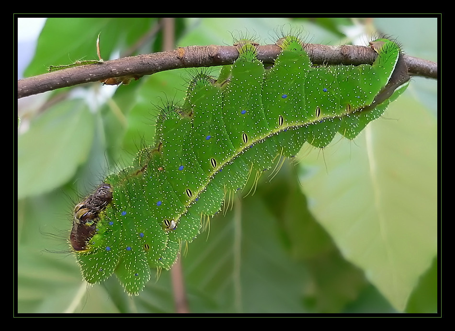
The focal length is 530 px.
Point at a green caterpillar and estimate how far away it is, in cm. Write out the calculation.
Position in the image: (223, 151)
Opposite edges: (77, 254), (391, 41)
Size in the image = √((391 − 77)² + (254 − 41)²) = 379 px
Physical size ≈ 8.5 cm
Depth = focal length × physical size ÷ size in the image = 530 × 8.5 ÷ 379 = 11.9 cm
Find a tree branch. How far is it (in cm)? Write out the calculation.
Position in the image: (204, 61)
Opposite edges: (17, 81), (437, 63)
Size in the image = √((437 − 17)² + (81 − 63)²) = 420 px
Physical size ≈ 7.9 cm
Depth = focal length × physical size ÷ size in the image = 530 × 7.9 ÷ 420 = 10.0 cm
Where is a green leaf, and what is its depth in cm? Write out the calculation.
Position in the image: (381, 198)
Opposite edges: (389, 107), (396, 308)
Size in the image = √((396 − 389)² + (308 − 107)²) = 201 px
Physical size ≈ 5.5 cm
Depth = focal length × physical size ÷ size in the image = 530 × 5.5 ÷ 201 = 14.5 cm
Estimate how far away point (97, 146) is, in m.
0.178
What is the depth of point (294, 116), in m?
0.117
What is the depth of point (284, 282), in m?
0.174
